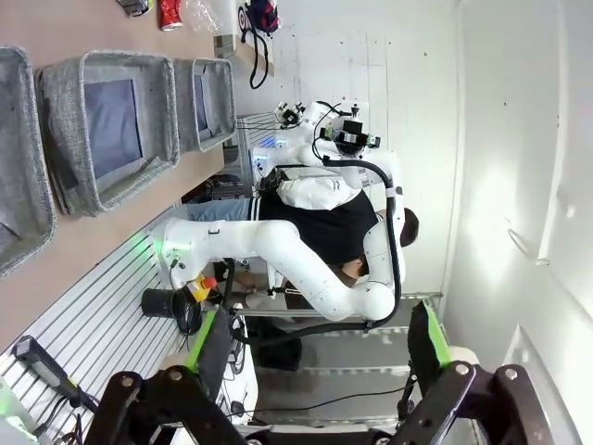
Input: Which is the closer of the two, the point at (x=84, y=127) or the point at (x=499, y=245)?
[a] the point at (x=499, y=245)
[b] the point at (x=84, y=127)
Output: [b] the point at (x=84, y=127)
Input: Farther one, the point at (x=183, y=27) or the point at (x=411, y=97)?
[a] the point at (x=183, y=27)
[b] the point at (x=411, y=97)
Output: [b] the point at (x=411, y=97)
Input: distance camera the point at (x=516, y=245)
[a] 2.25 metres
[b] 3.47 metres
[c] 1.47 metres
[d] 5.33 metres
Output: [a] 2.25 metres
Input: Checking: how far is the point at (x=84, y=127) from the point at (x=499, y=245)?
[a] 3.00 metres
[b] 4.77 metres
Output: [a] 3.00 metres
Input: Answer this for the image: the point at (x=479, y=120) closer to the camera than the point at (x=490, y=69)?
[a] No
[b] Yes
Output: [a] No
